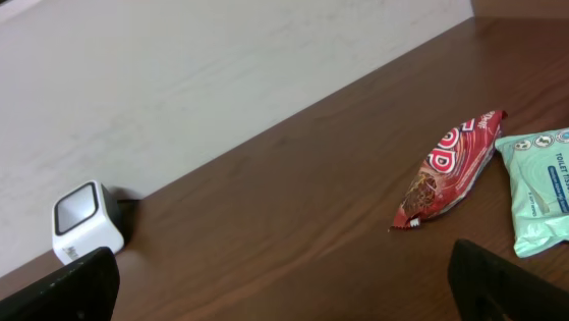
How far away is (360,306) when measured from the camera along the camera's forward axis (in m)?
0.269

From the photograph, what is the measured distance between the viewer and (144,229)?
0.523 meters

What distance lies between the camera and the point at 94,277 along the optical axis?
8.6cm

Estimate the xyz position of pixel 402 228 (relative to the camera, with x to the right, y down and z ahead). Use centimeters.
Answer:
(11.0, 6.3, 31.0)

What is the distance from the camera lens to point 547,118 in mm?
348

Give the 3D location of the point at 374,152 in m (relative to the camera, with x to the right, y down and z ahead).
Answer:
(0.116, -0.011, 0.431)

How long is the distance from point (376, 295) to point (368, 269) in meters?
0.026

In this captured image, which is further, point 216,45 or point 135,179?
point 135,179

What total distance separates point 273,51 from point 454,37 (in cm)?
33.8

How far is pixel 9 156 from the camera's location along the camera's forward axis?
0.528 m

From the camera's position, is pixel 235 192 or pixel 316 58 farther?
pixel 316 58

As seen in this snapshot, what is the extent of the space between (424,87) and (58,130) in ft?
1.946

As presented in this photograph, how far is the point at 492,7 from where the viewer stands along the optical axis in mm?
592

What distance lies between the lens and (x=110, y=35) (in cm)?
49.8

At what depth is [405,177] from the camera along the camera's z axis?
1.205 ft

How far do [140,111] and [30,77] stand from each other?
16.6cm

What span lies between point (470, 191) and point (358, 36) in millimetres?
387

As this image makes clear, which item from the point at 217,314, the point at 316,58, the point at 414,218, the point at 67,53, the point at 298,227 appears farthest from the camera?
the point at 316,58

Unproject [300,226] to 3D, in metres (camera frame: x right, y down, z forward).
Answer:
(0.018, 0.075, 0.376)

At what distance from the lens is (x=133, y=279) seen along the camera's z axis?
16.80 inches

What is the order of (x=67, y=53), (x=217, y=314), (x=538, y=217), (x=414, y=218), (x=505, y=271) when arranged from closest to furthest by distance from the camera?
(x=505, y=271)
(x=538, y=217)
(x=414, y=218)
(x=217, y=314)
(x=67, y=53)

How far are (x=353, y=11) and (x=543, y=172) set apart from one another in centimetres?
42.4

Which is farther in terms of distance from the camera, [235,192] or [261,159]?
[261,159]
